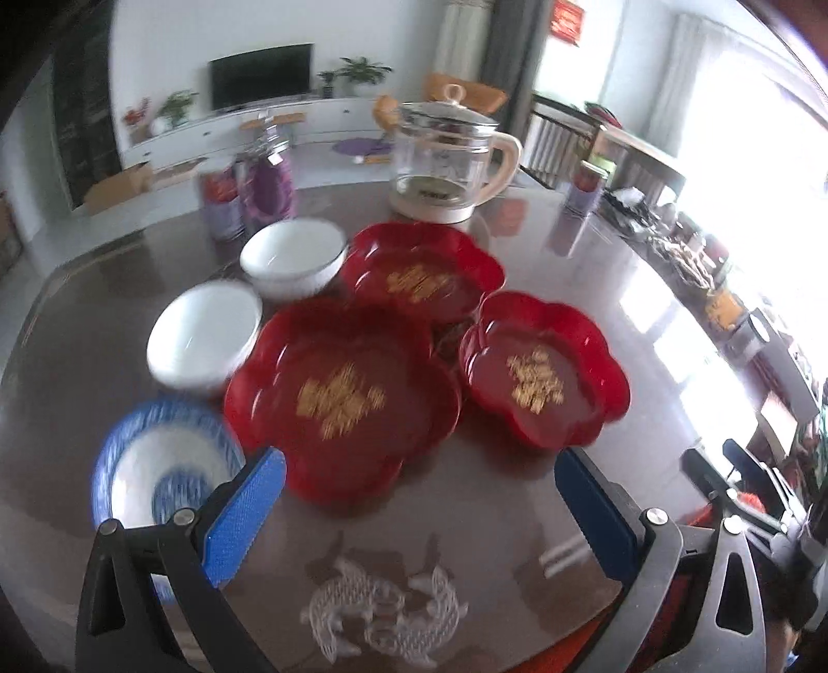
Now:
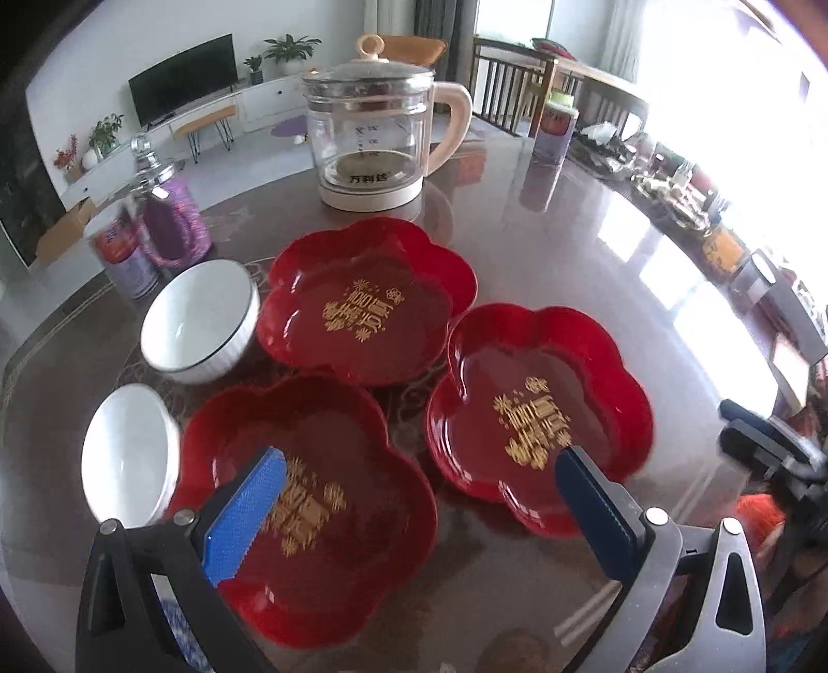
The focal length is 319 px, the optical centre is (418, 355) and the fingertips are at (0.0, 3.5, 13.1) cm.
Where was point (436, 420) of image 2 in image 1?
[465, 353]
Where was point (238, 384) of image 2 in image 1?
[321, 300]
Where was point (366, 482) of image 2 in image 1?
[403, 389]
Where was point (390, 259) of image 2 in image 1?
[442, 255]
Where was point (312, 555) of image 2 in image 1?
[347, 439]
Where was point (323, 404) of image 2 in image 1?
[382, 329]
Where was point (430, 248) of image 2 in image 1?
[474, 251]
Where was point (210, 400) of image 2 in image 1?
[294, 306]
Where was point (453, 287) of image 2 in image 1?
[487, 280]
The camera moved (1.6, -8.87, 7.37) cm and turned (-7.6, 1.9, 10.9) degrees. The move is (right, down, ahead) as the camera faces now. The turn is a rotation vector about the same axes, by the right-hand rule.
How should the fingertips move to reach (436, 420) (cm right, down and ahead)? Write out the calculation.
Match in image 1: (465, 353)
Lens distortion: small
With the camera's turn undone = (465, 353) rotated by (7.6, -1.9, -10.9) degrees = (449, 303)
Disparity in y = 303 - 420 = -117 px
Pixels from centre = 303 - 355 = -52 px
Depth = (focal length * move down - pixels from centre * move ahead) / disparity = (319 * (-8.87) - (-52) * 7.37) / (-117) = (-2829.53 - (-383.24)) / (-117) = -2446.29 / (-117) = 20.9 cm
Right of the camera = (x - centre x) * depth / focal length = (436 - 418) * 20.9 / 319 = 1.2 cm
Down from the camera = (y - centre y) * depth / focal length = (420 - 355) * 20.9 / 319 = 4.3 cm
From the fingertips = (right, down, depth) - fingertips = (1.2, 4.3, 20.9) - (0.0, 3.5, 13.1) = (1.2, 0.8, 7.8) cm
Between the fingers? no
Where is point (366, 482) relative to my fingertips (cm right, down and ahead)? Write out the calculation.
Match in image 1: (403, 389)
Lens distortion: small
With the camera's turn undone = (403, 389) rotated by (7.6, -1.9, -10.9) degrees = (395, 350)
Disparity in y = 350 - 482 = -132 px
Pixels from centre = 350 - 355 = -5 px
Depth = (focal length * move down - pixels from centre * move ahead) / disparity = (319 * (-8.87) - (-5) * 7.37) / (-132) = (-2829.53 - (-36.85)) / (-132) = -2792.68 / (-132) = 21.2 cm
Right of the camera ≈ -3.7 cm
Down from the camera ≈ 9.0 cm
From the fingertips = (right, down, depth) - fingertips = (-3.7, 9.0, 21.2) - (0.0, 3.5, 13.1) = (-3.7, 5.5, 8.1) cm
Between the fingers? no
